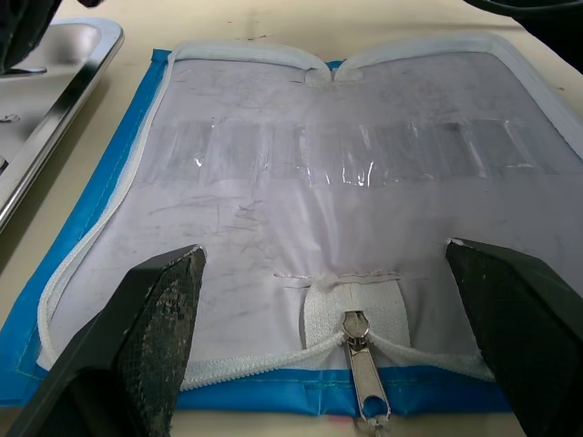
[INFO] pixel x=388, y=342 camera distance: 8.7 cm
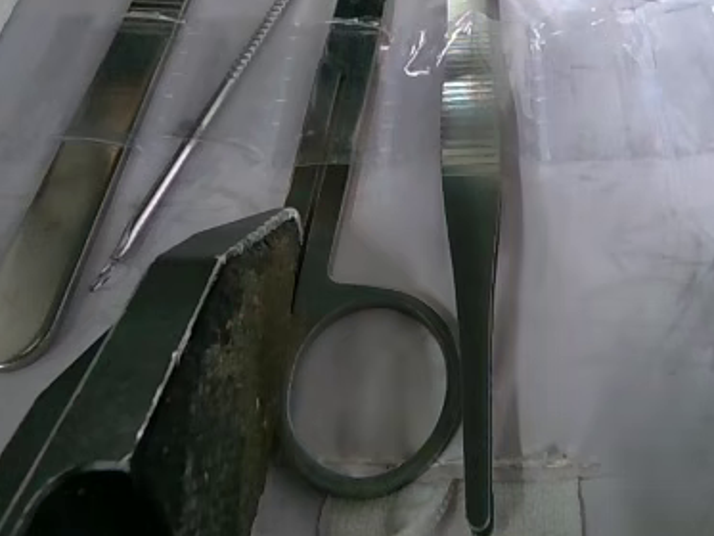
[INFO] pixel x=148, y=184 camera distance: 10.8 cm
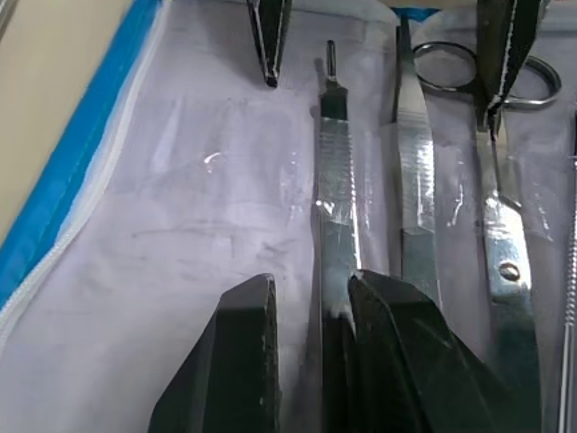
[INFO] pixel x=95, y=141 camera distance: 14.0 cm
